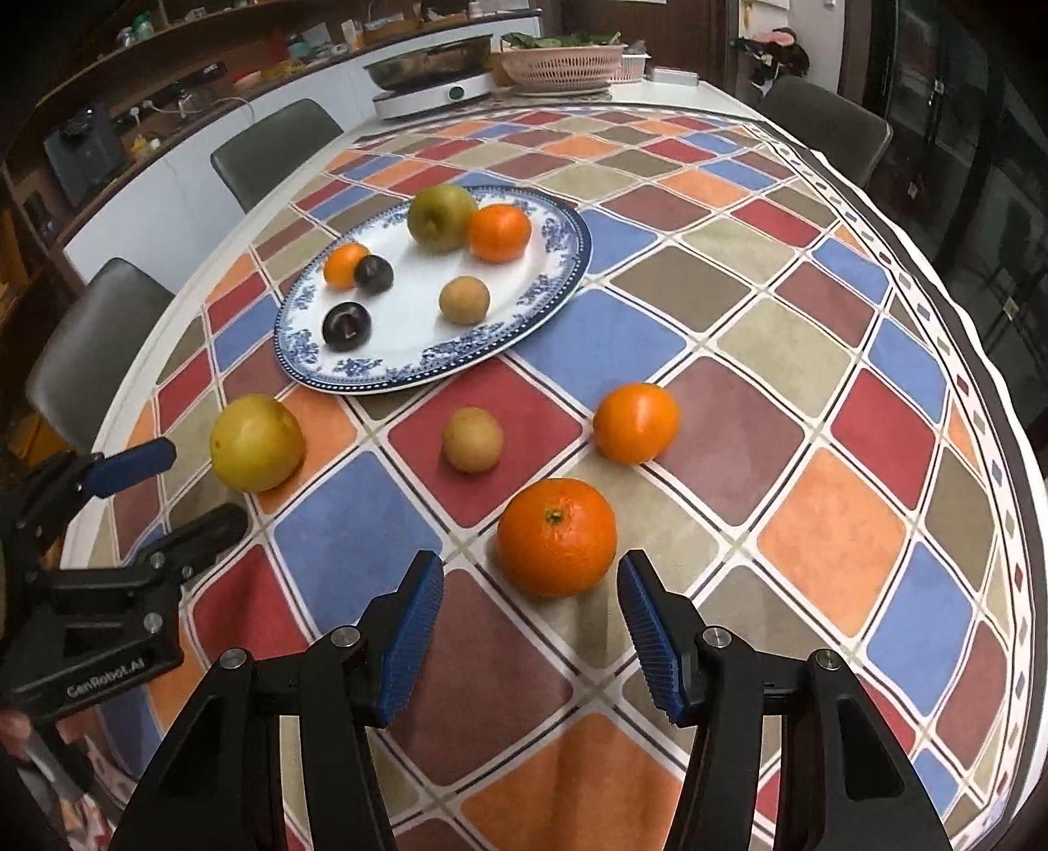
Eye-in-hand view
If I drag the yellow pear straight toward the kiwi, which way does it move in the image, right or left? right
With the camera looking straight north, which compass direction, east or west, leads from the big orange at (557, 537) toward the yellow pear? west
